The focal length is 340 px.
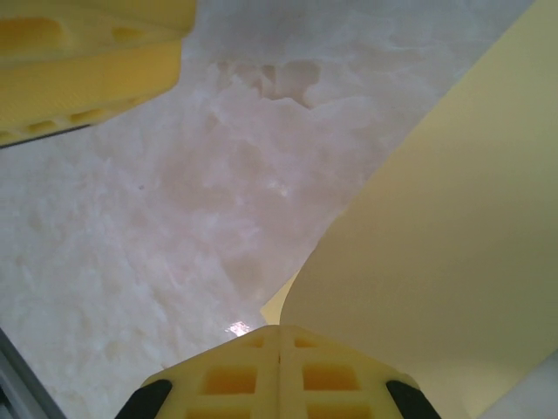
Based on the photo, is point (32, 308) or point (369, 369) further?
point (32, 308)

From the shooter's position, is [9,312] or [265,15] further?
[9,312]

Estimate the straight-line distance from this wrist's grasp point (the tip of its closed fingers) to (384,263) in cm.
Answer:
8.2

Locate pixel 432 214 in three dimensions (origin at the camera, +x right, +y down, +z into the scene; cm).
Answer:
(6.9, 0.1, 15.3)

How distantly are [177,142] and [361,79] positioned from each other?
0.126 meters

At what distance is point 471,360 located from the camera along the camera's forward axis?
0.135 meters

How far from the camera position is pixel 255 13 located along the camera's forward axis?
0.711 feet

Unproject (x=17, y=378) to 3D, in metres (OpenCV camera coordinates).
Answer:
(-0.212, 0.134, 0.276)

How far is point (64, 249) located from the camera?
0.270 meters

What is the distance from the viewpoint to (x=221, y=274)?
0.204 m

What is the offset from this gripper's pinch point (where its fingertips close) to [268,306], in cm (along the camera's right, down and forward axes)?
(-0.6, 1.6, 9.4)

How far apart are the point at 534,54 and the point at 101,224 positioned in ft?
0.909

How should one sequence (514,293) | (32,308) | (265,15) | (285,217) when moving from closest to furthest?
(514,293) → (285,217) → (265,15) → (32,308)

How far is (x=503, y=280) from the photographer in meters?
0.135

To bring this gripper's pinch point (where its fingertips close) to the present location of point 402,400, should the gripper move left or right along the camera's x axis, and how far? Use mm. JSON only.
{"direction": "right", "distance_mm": 20}

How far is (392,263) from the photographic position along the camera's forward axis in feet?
0.514

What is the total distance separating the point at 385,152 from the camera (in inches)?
6.70

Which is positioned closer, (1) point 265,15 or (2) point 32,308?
(1) point 265,15

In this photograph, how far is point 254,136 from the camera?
20.5cm

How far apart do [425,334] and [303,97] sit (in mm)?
136

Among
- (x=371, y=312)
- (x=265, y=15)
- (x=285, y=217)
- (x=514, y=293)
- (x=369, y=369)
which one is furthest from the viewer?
(x=265, y=15)

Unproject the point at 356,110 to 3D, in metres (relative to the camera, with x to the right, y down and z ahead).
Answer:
(0.040, -0.054, 0.180)

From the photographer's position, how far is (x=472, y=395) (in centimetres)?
13.6

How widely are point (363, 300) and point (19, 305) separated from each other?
290 mm

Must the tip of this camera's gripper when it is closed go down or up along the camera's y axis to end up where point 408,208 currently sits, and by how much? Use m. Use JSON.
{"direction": "up", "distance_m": 0.038}

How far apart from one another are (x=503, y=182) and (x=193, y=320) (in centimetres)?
17.9

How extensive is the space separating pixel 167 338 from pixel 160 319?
13 millimetres
